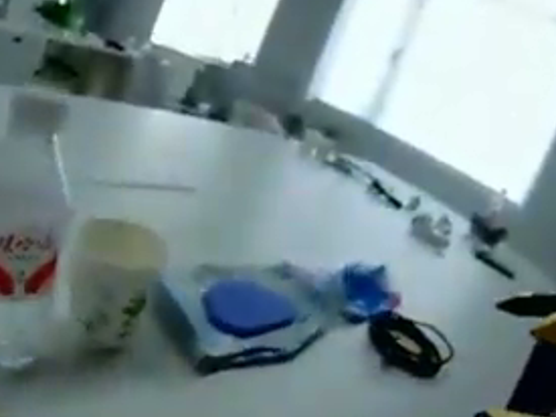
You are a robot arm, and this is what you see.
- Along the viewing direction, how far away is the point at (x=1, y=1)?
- Roughly 413 centimetres.
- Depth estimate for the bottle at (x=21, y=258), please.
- Roughly 20 centimetres.
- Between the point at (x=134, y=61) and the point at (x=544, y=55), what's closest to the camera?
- The point at (x=544, y=55).
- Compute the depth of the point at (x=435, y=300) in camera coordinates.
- Roughly 69 centimetres.
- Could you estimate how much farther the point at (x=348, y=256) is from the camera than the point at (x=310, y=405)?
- Roughly 39 centimetres.
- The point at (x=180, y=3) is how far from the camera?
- Roughly 419 centimetres.
